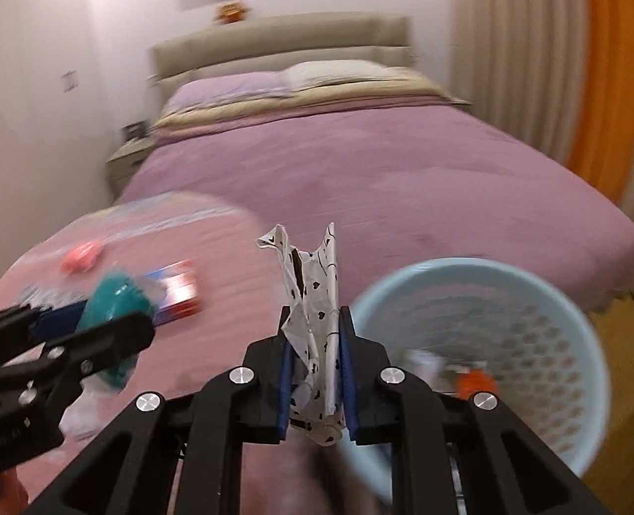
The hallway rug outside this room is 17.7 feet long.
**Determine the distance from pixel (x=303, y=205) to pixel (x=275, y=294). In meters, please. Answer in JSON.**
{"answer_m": 0.508}

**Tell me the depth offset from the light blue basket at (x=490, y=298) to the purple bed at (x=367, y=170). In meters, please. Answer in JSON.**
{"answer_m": 0.564}

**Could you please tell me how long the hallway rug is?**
The hallway rug is 17.7 feet long.

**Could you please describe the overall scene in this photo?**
The photo shows a bedroom with a large bed covered in a purple-pink spread, with pillows near a padded headboard. In the foreground, black gripper jaws hold a crumpled white item with dark markings, near a light blue perforated basket. To the left, a few small items, including a teal one, rest on a pink-covered surface.

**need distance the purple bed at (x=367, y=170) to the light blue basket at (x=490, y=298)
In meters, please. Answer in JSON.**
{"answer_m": 0.647}

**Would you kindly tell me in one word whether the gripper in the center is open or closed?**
Closed

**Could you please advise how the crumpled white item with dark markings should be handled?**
Hold it gently but securely so that it does not slip or tear.

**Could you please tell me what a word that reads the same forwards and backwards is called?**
A palindrome

